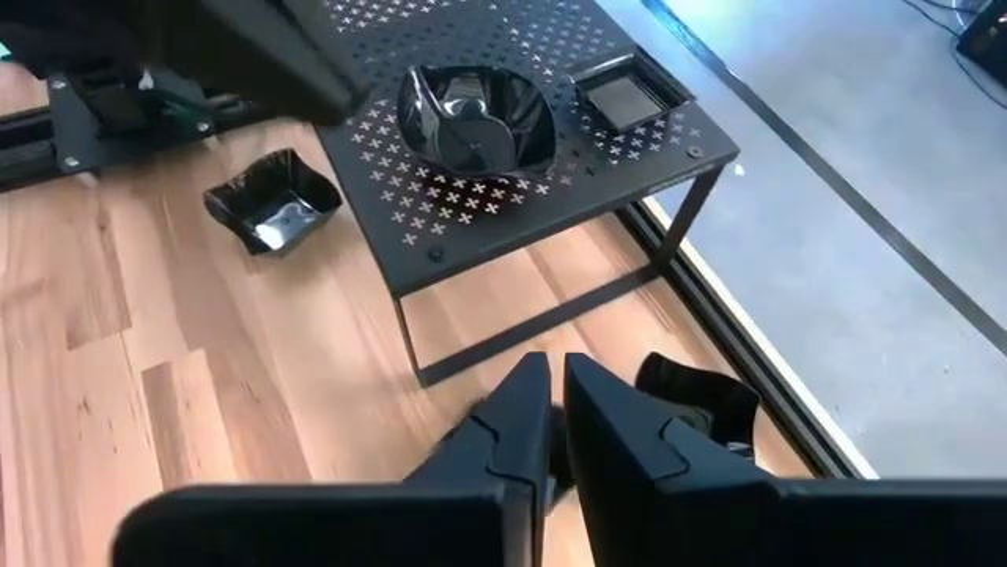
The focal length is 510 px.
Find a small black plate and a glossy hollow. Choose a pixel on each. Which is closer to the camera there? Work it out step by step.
Small black plate: pixel (623, 81), depth ≈ 32.9 cm
Glossy hollow: pixel (477, 126), depth ≈ 27.8 cm
Compare the depths: 27.8 < 32.9
Closer to the camera: glossy hollow
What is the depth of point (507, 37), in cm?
35.1
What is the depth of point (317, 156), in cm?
48.2
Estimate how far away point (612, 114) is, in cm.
31.5
